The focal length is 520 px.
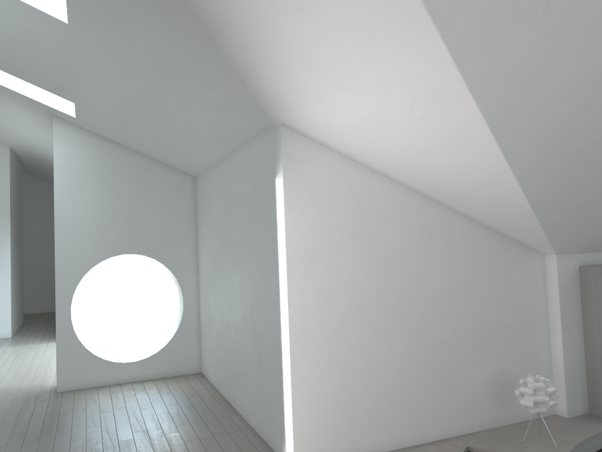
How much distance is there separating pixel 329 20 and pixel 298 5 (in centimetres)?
16

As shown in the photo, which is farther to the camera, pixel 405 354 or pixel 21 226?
pixel 21 226

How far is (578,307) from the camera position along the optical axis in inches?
192

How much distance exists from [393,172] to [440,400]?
77.0 inches

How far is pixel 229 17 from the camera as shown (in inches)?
109

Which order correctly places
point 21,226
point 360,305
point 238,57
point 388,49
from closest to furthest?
point 388,49, point 238,57, point 360,305, point 21,226

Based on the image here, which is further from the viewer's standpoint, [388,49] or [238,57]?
[238,57]

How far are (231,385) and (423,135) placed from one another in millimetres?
3530

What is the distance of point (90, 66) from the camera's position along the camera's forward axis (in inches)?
168

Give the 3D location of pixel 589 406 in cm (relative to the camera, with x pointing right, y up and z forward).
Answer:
(267, -182, 482)

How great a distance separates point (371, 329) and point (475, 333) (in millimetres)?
1038

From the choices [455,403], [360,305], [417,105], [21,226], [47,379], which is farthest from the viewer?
[21,226]

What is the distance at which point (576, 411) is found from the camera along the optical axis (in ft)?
15.6

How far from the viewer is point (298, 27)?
2.63 m

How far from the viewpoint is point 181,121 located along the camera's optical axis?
4.85 meters

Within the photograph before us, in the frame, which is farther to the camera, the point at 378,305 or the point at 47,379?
the point at 47,379

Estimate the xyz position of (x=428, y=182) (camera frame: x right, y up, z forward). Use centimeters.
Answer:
(101, 22, 413)

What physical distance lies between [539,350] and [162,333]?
7.27 metres

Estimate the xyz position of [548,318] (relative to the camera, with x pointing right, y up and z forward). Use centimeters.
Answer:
(232, -101, 488)

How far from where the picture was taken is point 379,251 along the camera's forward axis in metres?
4.25

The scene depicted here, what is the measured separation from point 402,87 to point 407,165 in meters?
1.17

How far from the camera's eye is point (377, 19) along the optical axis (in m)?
2.34

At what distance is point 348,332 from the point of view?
4.09 meters
